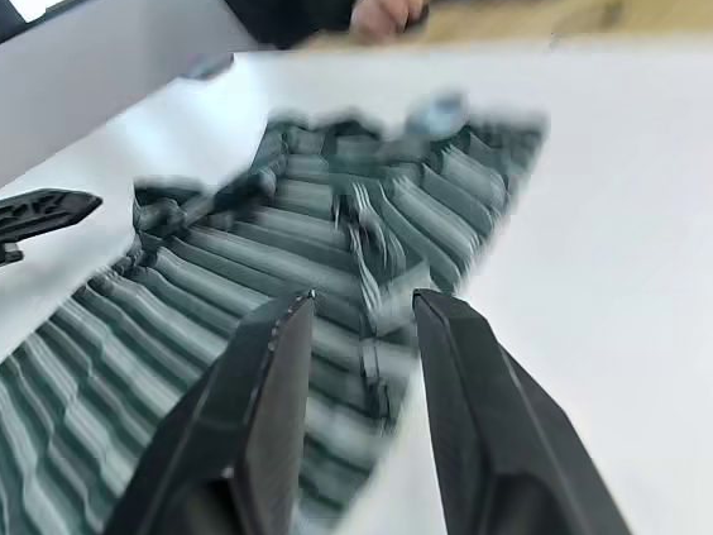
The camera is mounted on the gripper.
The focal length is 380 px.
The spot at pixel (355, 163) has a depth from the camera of 32.3 cm.
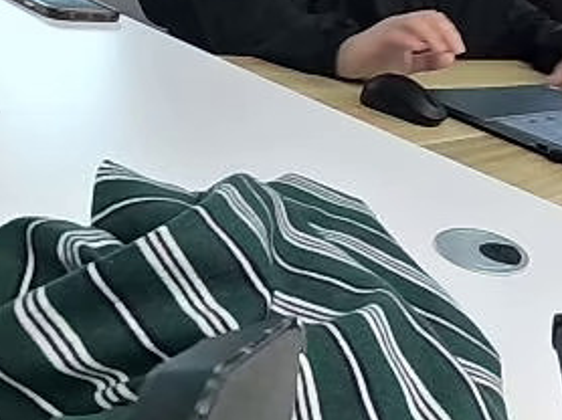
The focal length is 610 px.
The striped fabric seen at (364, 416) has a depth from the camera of 17.1 cm.
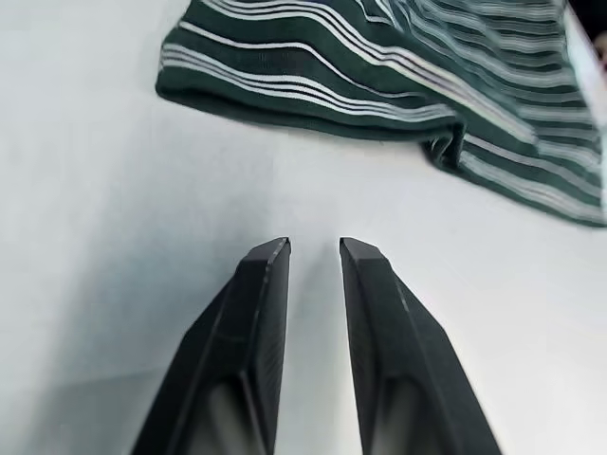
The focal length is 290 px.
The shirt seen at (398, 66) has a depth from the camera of 15.3 cm.
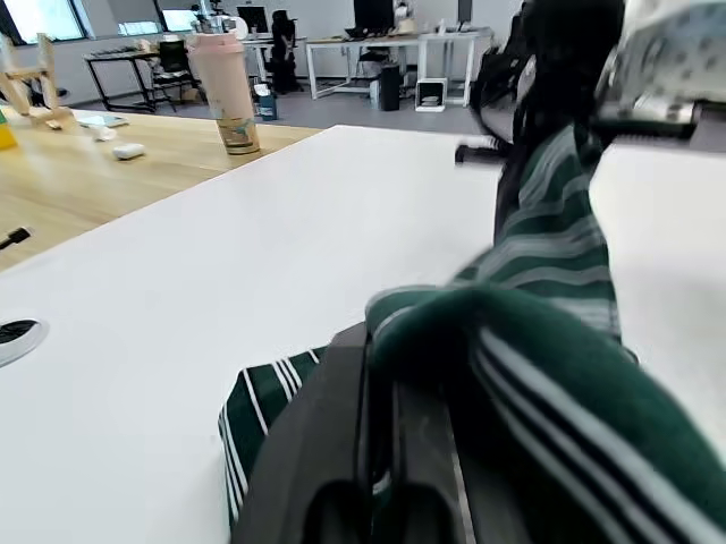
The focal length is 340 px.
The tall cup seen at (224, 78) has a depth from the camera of 56.6 cm.
